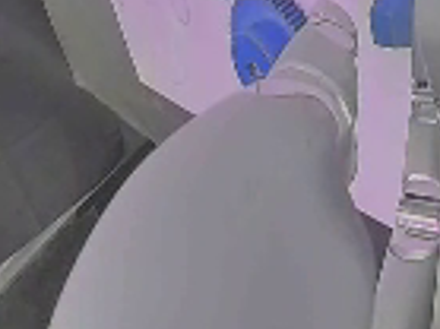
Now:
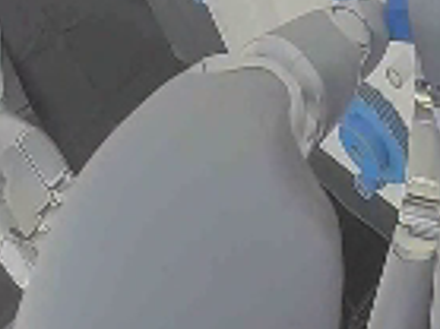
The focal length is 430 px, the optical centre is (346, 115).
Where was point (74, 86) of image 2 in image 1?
out of view
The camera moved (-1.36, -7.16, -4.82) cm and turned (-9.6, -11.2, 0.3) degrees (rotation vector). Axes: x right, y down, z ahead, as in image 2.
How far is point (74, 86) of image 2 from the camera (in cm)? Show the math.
Match in image 1: out of view, so can't triangulate
Depth ≈ 114.9 cm
